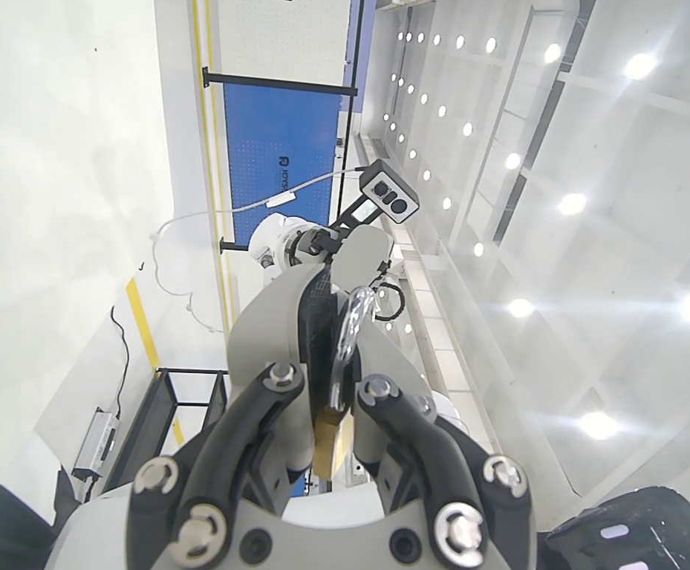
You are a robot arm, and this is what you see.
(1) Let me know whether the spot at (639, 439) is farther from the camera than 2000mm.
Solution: Yes.
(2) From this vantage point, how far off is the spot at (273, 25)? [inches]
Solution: Approximately 102.0in.
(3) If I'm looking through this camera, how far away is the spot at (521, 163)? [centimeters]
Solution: Approximately 693.2cm.
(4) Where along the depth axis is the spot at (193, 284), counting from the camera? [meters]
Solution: Approximately 2.857m.
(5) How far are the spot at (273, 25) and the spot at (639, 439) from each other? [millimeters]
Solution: Approximately 6681mm.
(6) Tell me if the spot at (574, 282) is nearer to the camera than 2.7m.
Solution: No.
